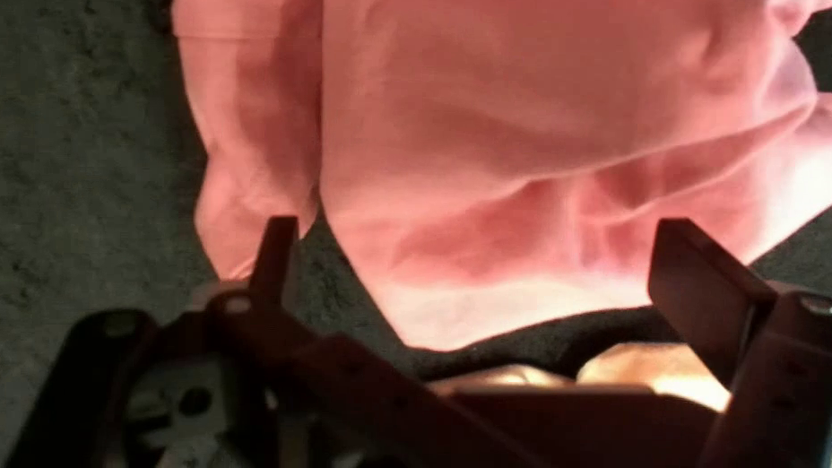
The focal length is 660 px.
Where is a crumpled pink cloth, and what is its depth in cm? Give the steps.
Position in the image: (512, 73)
Edge pixels: (185, 87), (816, 87)
Apparent size = 816 - 185 = 631 px
Physical size ≈ 15.4 cm
Distance = focal length * physical size / apparent size = 660 * 15.4 / 631 = 16.1 cm
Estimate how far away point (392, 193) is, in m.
0.175
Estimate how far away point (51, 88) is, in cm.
20.3
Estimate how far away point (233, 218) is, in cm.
19.2
